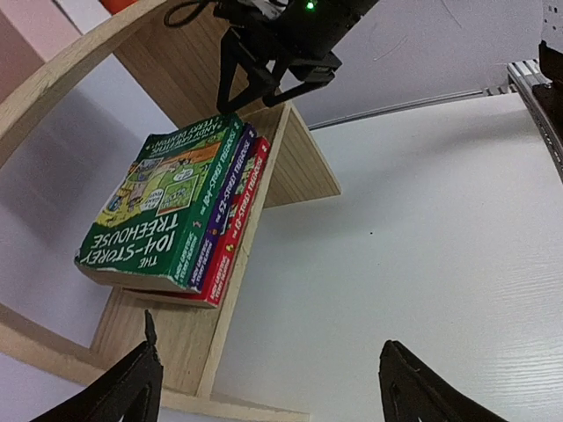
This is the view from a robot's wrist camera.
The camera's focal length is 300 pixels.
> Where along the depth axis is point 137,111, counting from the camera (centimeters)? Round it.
That's 59 cm.
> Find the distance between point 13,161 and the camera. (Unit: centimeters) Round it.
That's 36 cm.
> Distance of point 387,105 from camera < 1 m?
Yes.
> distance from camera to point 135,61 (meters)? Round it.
About 0.38 m.
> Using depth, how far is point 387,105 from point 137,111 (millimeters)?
Just about 570 mm.
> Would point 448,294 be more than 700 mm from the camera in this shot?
No.
